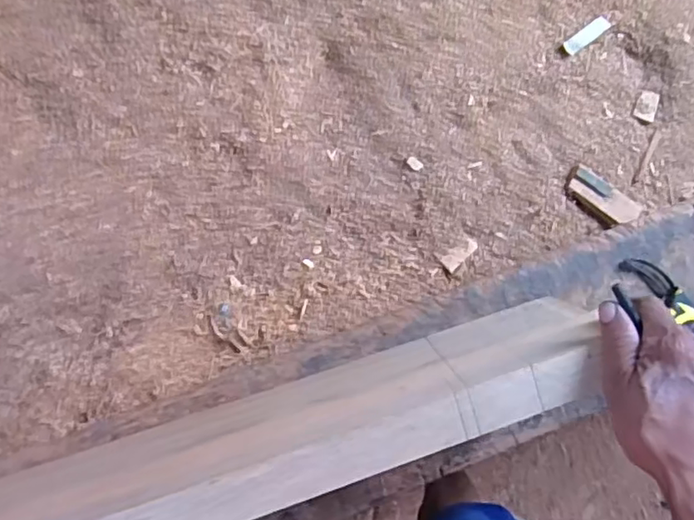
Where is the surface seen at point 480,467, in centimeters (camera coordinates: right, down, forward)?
(28.7, 43.9, 128.8)

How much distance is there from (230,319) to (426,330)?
24.9 centimetres

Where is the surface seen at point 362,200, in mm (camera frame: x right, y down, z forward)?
(23, -77, 790)

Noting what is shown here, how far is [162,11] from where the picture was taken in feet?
2.490

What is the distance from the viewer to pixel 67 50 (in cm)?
76.2

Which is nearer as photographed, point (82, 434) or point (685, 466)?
point (685, 466)

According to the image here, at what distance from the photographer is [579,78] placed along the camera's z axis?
859mm

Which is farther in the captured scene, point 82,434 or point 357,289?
point 357,289

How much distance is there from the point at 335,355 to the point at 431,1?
1.547ft

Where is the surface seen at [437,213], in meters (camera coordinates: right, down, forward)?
(0.120, -0.061, 0.790)

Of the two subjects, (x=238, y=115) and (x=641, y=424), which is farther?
(x=238, y=115)

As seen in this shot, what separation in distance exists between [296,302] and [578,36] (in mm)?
550

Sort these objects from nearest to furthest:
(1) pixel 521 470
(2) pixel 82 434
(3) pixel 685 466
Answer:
1. (3) pixel 685 466
2. (2) pixel 82 434
3. (1) pixel 521 470

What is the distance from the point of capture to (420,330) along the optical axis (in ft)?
2.097

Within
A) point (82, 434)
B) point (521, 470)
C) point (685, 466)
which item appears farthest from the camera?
point (521, 470)

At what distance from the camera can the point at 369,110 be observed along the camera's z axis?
30.72 inches

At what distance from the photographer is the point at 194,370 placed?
76.0 centimetres

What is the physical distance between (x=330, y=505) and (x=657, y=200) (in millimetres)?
649

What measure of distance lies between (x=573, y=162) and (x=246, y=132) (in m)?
0.442

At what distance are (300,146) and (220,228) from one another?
5.53 inches

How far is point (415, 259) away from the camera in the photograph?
790 millimetres

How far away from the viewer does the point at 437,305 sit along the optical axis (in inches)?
25.41

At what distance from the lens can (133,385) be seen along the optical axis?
76.5cm
